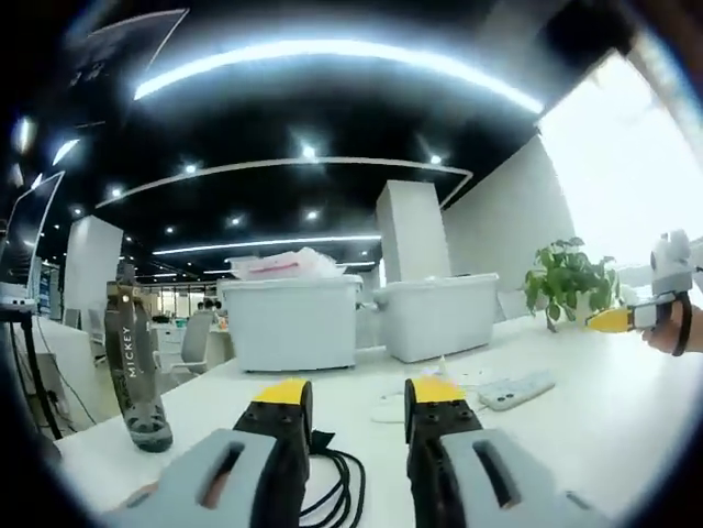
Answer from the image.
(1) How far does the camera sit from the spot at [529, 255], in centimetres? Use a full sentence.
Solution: The z-distance from the camera to the spot at [529, 255] is 235.3 centimetres.
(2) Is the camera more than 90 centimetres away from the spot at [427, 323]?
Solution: No.
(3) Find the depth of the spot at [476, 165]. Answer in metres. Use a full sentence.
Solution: Seen from the camera, the spot at [476, 165] lies at a depth of 2.959 metres.
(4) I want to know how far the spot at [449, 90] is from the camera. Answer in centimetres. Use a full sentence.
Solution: From the viewpoint of this photo, the spot at [449, 90] is 176.0 centimetres away.
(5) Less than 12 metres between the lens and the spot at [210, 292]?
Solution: Yes.
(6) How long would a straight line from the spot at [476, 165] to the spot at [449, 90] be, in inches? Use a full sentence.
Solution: The straight-line distance between the spot at [476, 165] and the spot at [449, 90] is 58.5 inches.
